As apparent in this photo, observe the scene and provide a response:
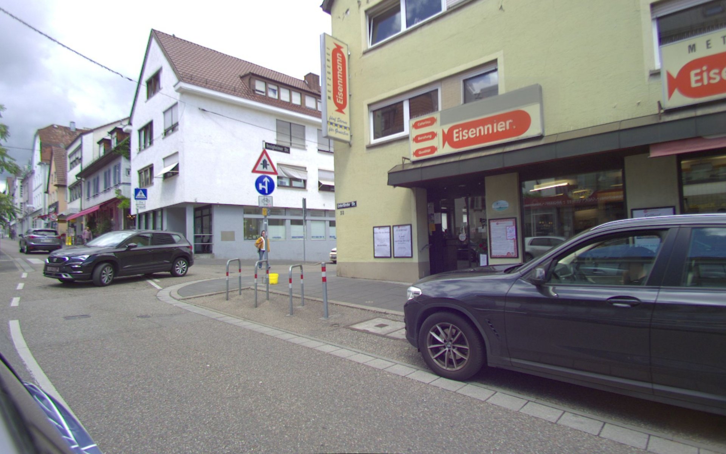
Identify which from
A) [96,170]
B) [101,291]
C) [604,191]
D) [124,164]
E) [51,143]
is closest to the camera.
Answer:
[101,291]

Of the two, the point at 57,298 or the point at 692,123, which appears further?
the point at 57,298

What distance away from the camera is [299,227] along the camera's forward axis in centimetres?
2477

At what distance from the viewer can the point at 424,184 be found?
9.61 m

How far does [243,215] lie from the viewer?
72.5 ft

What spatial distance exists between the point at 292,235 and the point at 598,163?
19263mm

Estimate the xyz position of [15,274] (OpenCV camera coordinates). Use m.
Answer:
(-11.82, 1.64, 13.05)

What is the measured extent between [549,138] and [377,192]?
16.2ft

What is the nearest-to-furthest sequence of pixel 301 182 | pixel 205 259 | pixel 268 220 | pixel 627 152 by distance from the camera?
pixel 627 152, pixel 205 259, pixel 268 220, pixel 301 182

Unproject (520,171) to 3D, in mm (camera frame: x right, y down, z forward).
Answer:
(3572, -1159, 8245)

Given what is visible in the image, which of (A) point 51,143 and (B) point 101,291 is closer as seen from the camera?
(B) point 101,291

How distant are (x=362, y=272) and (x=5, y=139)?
16166mm

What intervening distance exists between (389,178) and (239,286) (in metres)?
5.13

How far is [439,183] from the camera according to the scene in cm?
961

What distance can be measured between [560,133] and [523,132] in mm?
1009

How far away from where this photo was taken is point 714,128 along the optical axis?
547 cm

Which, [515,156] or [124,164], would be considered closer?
[515,156]

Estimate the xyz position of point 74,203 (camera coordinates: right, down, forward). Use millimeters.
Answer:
(-29815, -2248, 39758)

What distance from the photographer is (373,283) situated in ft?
34.3

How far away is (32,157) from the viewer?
58.9m

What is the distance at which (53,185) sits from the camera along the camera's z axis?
157 feet

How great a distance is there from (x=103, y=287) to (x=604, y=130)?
12510 millimetres

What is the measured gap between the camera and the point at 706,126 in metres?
5.51
